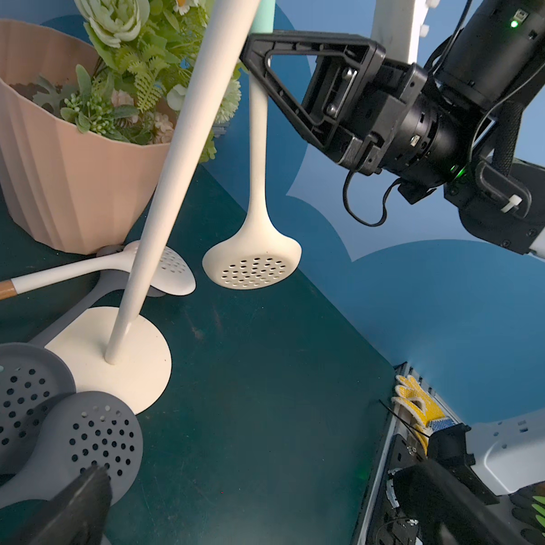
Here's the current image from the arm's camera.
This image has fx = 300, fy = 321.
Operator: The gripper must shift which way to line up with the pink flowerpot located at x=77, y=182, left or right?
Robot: left
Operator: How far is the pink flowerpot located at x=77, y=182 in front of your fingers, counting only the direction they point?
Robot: 27.1 cm
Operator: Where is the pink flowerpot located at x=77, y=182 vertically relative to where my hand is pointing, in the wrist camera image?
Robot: 4.2 cm up
